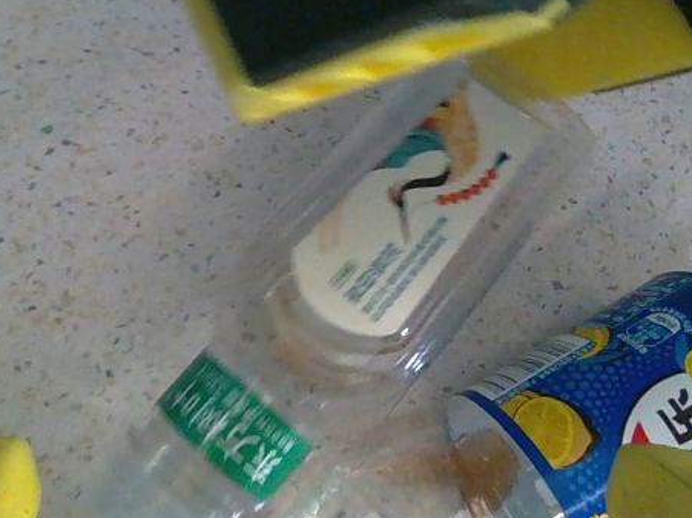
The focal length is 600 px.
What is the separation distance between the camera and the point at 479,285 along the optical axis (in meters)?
0.21

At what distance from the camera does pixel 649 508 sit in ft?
0.28

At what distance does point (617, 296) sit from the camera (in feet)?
0.72

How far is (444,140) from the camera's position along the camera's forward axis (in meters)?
0.16

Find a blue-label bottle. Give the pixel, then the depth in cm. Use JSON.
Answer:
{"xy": [634, 377], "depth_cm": 15.2}

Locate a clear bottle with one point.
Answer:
(405, 256)

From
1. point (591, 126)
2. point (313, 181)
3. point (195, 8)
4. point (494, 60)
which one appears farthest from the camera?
point (591, 126)

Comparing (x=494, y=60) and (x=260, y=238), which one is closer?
(x=494, y=60)

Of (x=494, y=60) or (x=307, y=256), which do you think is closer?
(x=307, y=256)

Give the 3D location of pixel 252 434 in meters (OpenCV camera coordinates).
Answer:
(-0.022, 0.042, 0.142)

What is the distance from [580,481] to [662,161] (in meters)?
0.15

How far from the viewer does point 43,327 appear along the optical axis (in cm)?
18.7

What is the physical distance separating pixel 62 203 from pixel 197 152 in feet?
0.16

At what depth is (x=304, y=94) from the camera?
86 mm

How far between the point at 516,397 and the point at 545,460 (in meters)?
0.02

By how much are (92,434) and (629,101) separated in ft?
0.78

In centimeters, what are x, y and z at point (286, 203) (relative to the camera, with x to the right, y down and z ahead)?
(-2.2, -2.0, 21.3)

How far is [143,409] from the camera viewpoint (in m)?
0.18

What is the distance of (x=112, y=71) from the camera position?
0.722 feet
